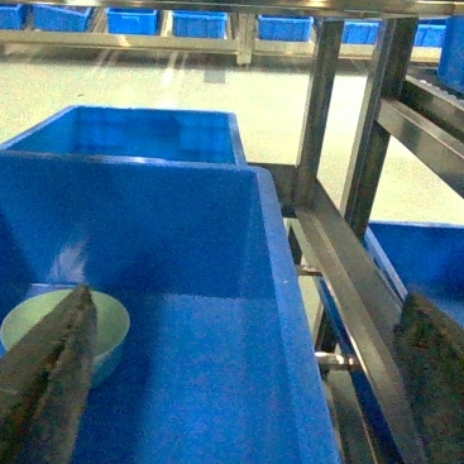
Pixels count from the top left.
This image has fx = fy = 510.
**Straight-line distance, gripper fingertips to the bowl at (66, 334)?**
0.036 m

